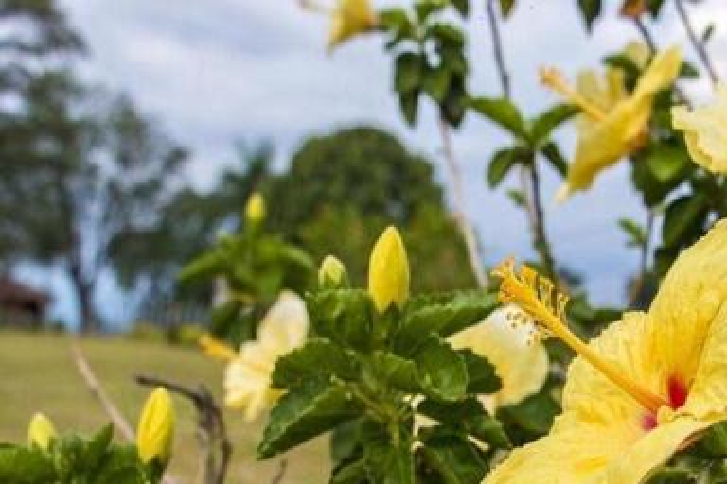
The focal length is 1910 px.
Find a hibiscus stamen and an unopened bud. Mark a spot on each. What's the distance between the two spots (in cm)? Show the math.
Hibiscus stamen: pixel (555, 326), depth: about 62.5 cm
Unopened bud: pixel (389, 271), depth: about 73.0 cm
Difference in the image plane: about 6.3 cm
Depth difference = 73.0 - 62.5 = 10.5 cm
Distance = sqrt(difference in the image plane^2 + depth difference^2) = sqrt(6.3^2 + 10.5^2) = 12.2 cm
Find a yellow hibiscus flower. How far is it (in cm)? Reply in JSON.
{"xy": [640, 380], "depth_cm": 63.3}
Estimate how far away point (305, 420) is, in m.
0.713
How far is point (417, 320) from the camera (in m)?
0.734
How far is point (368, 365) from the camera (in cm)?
73.5
